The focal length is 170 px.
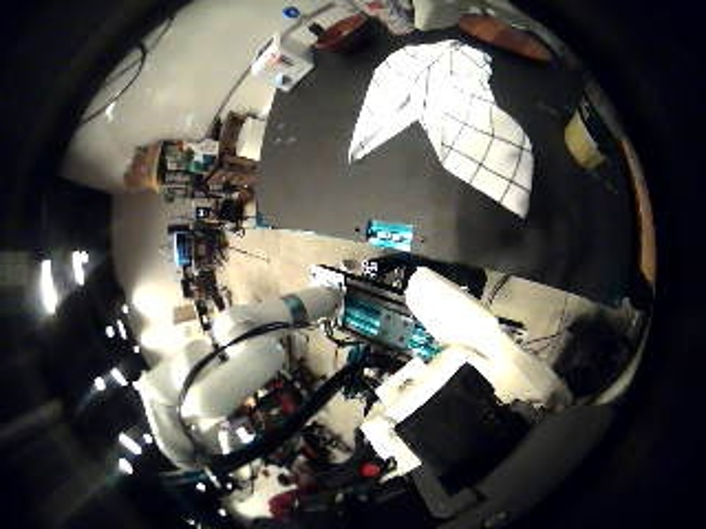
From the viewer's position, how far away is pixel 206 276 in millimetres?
3780

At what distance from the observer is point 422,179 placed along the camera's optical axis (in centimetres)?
26.3

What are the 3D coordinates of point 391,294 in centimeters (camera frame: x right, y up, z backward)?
(9.9, -8.2, -40.1)

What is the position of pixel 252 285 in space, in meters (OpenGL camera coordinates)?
(-1.644, -0.412, -2.553)

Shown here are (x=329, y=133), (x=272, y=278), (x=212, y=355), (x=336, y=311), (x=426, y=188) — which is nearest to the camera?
(x=212, y=355)

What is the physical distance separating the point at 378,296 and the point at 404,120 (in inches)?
15.93

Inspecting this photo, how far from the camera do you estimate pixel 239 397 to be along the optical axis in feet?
0.605

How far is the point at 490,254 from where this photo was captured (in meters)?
0.213

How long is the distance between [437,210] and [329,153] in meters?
0.295

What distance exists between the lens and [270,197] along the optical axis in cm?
54.8

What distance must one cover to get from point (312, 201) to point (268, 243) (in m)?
1.968

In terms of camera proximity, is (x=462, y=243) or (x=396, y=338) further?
(x=396, y=338)

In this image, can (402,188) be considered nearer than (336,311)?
Yes

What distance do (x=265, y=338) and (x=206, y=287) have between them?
5.259 metres

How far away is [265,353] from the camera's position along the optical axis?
0.238 meters

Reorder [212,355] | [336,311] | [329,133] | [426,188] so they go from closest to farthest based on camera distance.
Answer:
[212,355], [426,188], [329,133], [336,311]

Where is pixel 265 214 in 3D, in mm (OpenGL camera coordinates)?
(-317, 171, -574)

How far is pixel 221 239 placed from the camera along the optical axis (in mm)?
3255

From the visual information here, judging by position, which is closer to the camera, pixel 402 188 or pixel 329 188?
pixel 402 188

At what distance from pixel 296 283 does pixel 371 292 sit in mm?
1518

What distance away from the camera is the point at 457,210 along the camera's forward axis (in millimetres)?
237

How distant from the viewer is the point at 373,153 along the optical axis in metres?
0.308

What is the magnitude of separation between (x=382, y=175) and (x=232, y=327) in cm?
40.2
